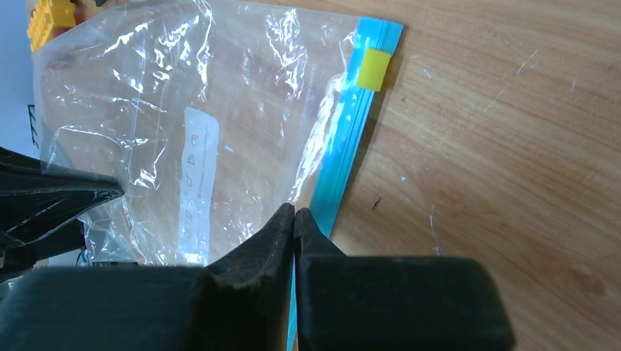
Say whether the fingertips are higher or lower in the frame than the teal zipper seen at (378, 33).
Lower.

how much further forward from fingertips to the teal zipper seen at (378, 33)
About 3.3 cm.

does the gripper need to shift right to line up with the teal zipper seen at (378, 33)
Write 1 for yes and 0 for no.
1

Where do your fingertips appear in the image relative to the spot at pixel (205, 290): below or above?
Above.

